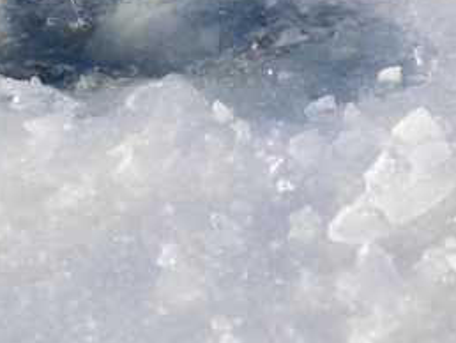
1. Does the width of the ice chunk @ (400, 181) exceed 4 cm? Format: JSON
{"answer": false}
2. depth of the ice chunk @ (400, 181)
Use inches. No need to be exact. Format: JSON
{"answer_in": 21}
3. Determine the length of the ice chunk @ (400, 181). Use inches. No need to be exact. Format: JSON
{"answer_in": 2}
